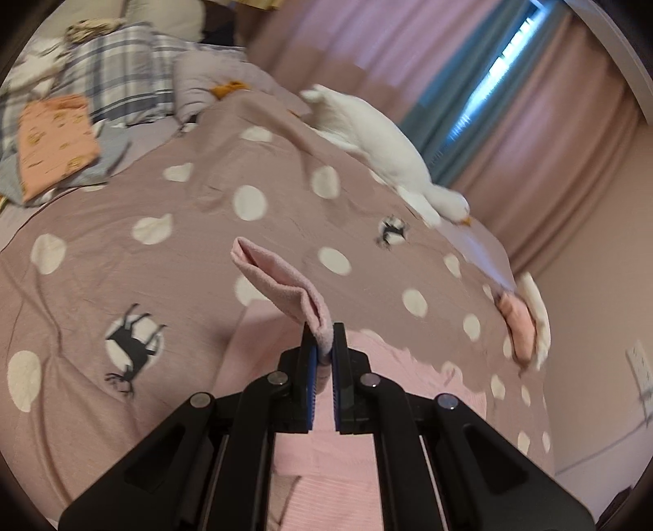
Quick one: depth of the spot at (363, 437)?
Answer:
0.254 metres
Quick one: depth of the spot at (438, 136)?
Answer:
1.050 metres
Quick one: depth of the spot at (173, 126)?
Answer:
0.530 metres
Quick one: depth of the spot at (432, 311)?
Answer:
0.522 metres
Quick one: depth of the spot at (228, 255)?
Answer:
0.357 metres
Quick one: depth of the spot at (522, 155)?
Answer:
0.950 metres
